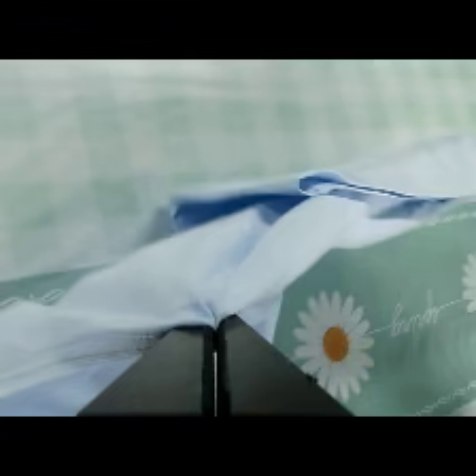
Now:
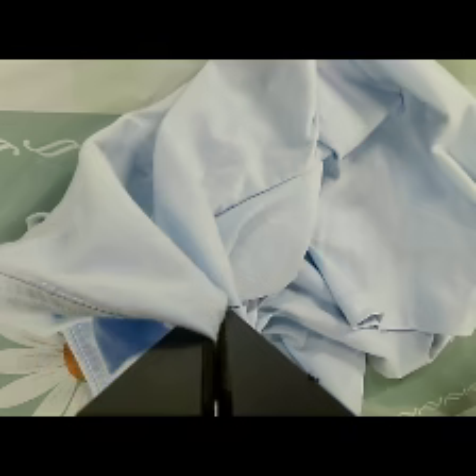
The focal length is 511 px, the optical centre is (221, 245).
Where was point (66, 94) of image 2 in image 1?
[10, 269]
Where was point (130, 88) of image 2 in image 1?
[57, 254]
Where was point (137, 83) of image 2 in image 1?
[61, 250]
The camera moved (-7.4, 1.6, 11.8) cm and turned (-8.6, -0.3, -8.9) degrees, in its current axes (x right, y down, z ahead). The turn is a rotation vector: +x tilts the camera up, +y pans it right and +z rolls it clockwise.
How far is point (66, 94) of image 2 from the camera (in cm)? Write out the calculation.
In image 1: (10, 269)
Lens distortion: small
Without the rotation = (10, 269) rotated by (8.6, 0.3, 8.9) degrees = (16, 159)
Disparity in y = 159 - 94 = 65 px
Pixels from centre = 159 - 245 = -86 px
Depth = (focal length * move down - pixels from centre * move ahead) / disparity = (511 * 1.6 - (-86) * 11.8) / 65 = (817.6 - (-1014.8)) / 65 = 1832.4 / 65 = 28.2 cm
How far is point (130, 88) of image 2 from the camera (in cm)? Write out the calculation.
In image 1: (57, 254)
Lens distortion: small
Without the rotation = (57, 254) rotated by (8.6, 0.3, 8.9) degrees = (65, 152)
Disparity in x = 65 - 130 = -65 px
Pixels from centre = 65 - 221 = -156 px
Depth = (focal length * move right - pixels from centre * move ahead) / disparity = (511 * (-7.4) - (-156) * 11.8) / (-65) = (-3781.4 - (-1840.8)) / (-65) = -1940.6 / (-65) = 29.9 cm
